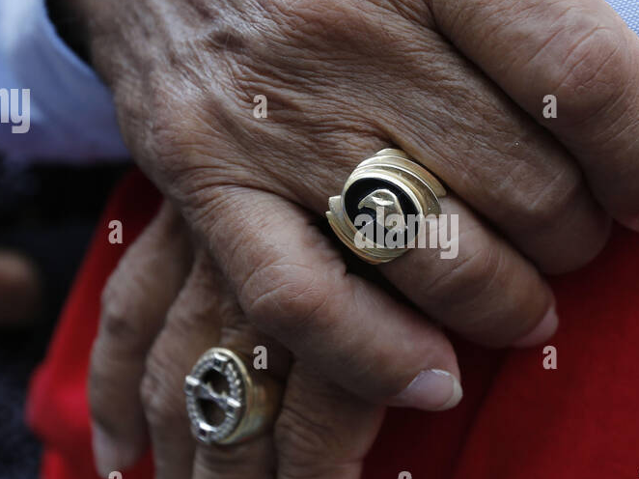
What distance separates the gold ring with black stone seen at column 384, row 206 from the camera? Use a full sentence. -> Looking through the camera, the gold ring with black stone seen at column 384, row 206 is about 206 mm away.
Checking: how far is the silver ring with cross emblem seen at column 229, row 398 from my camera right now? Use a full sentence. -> From the viewpoint of this photo, the silver ring with cross emblem seen at column 229, row 398 is 239 mm away.
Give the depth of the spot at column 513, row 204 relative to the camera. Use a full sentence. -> The distance from the camera to the spot at column 513, row 204 is 212 mm.
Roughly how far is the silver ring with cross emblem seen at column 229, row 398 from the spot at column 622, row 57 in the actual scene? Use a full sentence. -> The actual distance between the silver ring with cross emblem seen at column 229, row 398 and the spot at column 622, row 57 is close to 107 mm.
